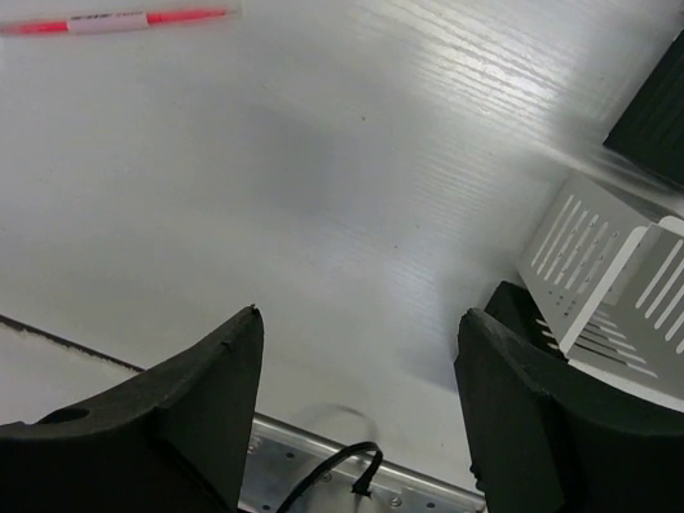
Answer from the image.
I want to know how far the spot at (x=529, y=53) is from the white box @ (x=645, y=301). -> I get 0.17 metres.
How far is the spot at (x=122, y=83) from where the picture was taken? -> 0.32 metres.
depth from camera for the spot at (x=485, y=52) -> I'd say 0.29 metres.
Using depth, how far is the spot at (x=467, y=39) from the spot at (x=122, y=83)? -> It comes to 0.21 metres.
How far away does the spot at (x=529, y=53) sit from the point where this was shot? -> Roughly 0.29 metres.
What's the depth to the spot at (x=627, y=319)? -> The depth is 0.31 metres.
Depth reading at the white box @ (x=645, y=301)? -> Maybe 0.31 metres.
